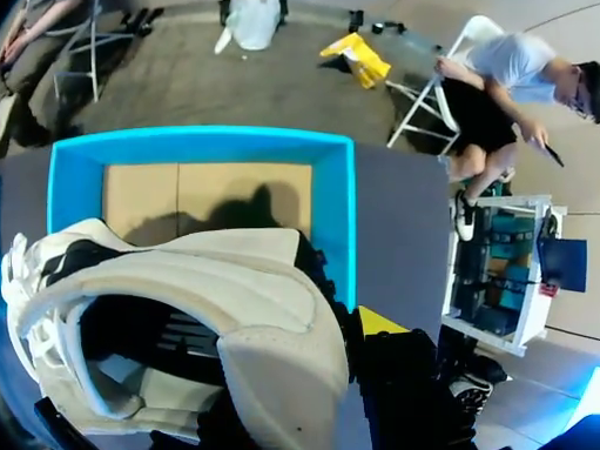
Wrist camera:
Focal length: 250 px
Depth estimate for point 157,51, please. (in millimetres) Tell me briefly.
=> Somewhere near 952 mm.
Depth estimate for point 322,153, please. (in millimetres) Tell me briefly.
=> Somewhere near 308 mm.
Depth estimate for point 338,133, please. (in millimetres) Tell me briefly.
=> Somewhere near 1213 mm.
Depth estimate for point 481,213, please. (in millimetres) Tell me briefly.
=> Somewhere near 1098 mm.
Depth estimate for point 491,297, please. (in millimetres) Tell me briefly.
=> Somewhere near 1017 mm.
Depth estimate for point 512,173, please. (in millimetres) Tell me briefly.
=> Somewhere near 1164 mm.
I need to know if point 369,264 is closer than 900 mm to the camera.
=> yes
